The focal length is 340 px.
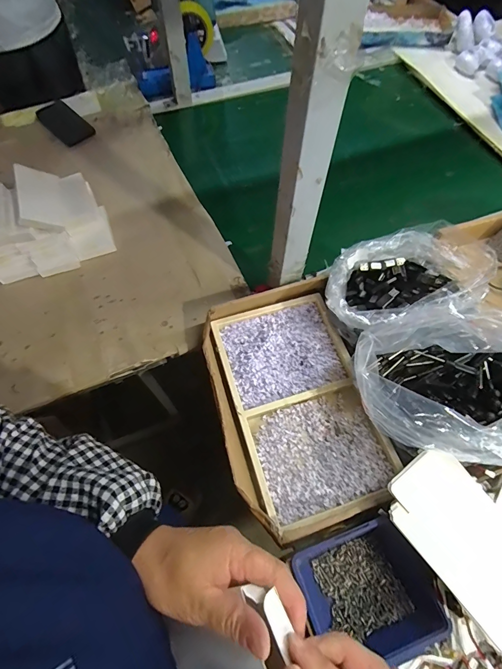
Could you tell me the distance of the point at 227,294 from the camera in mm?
630

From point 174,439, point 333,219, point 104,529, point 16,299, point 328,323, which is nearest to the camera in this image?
point 104,529

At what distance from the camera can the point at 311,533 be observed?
1.359 ft

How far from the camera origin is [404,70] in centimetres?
99.0

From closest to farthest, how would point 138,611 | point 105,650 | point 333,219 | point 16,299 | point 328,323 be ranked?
point 105,650, point 138,611, point 328,323, point 16,299, point 333,219

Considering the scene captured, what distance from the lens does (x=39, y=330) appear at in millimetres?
594

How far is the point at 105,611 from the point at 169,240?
2.020 feet

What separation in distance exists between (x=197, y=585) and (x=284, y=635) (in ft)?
0.20

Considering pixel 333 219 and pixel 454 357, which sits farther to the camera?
pixel 333 219

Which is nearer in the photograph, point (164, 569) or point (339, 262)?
point (164, 569)

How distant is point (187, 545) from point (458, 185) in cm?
90.6

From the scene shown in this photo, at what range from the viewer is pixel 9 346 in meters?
0.58

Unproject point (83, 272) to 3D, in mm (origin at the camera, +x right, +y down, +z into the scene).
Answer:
(-321, -120, 658)

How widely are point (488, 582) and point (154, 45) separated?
4.356ft

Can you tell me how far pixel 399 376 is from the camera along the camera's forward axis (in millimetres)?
484

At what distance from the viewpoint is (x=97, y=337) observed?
1.920 ft

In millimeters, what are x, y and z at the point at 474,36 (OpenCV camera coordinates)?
(634, -845, 973)

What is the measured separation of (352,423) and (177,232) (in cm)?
49.7

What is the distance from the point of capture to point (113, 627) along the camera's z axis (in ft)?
0.63

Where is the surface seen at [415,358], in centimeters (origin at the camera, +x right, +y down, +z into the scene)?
(23.5, 3.4, 48.9)

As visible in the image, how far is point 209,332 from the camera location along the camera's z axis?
54.7 cm

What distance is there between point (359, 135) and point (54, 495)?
968mm

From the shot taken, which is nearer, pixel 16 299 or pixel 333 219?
pixel 16 299
